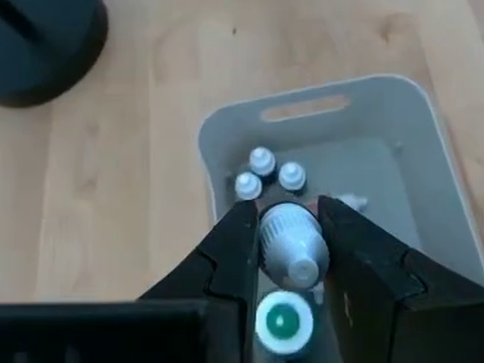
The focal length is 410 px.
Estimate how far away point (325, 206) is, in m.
0.098
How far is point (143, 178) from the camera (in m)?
0.337
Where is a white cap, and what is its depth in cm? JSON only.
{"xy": [249, 184], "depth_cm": 26.8}
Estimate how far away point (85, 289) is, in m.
0.312
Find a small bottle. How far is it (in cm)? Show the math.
Position in the image: (263, 158)
Endpoints: (252, 150), (275, 176)
Size in pixels = √((275 − 252)² + (176 − 150)²) = 35 px
Physical size ≈ 2.5 cm
Distance from the camera = focal length × physical size / size in pixels = 410 × 2.5 / 35 = 29.3 cm
